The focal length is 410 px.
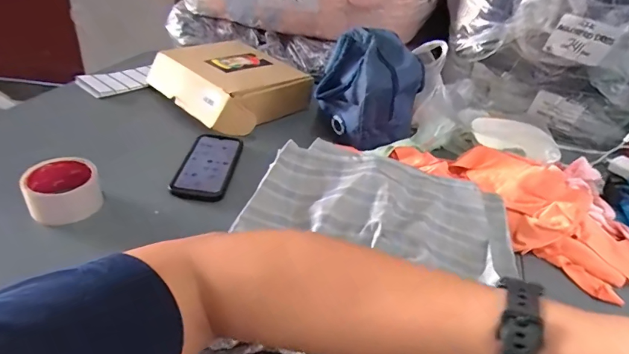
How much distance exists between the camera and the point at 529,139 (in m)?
0.818

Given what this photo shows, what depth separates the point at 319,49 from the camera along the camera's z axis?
99.3 centimetres

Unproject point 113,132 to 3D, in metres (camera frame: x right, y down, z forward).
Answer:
(-0.382, -0.084, 0.780)

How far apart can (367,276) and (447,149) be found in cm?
63.4

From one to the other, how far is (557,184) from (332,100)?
39.4cm

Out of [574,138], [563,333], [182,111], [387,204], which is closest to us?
[563,333]

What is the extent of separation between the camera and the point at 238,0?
103.9 cm

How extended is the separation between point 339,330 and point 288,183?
35.7cm

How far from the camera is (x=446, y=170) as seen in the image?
0.692 m

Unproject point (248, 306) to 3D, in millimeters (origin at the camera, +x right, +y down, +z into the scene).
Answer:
(-38, 74, 234)

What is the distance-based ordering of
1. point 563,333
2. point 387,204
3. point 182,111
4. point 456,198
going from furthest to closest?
point 182,111, point 456,198, point 387,204, point 563,333

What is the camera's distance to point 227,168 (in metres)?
0.676

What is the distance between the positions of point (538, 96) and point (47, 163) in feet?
3.147

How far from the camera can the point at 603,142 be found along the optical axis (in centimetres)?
91.5

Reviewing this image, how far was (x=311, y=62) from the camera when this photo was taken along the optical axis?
100.2 centimetres

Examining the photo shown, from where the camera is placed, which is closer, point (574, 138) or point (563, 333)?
point (563, 333)

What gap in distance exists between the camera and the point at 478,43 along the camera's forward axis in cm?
86.4

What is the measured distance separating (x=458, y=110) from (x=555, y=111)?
24.0 cm

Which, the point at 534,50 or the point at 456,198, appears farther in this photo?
the point at 534,50

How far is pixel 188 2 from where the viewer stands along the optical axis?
107.7 cm

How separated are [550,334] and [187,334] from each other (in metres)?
0.194

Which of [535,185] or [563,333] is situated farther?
[535,185]

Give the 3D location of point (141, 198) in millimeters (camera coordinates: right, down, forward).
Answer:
(-274, 35, 651)
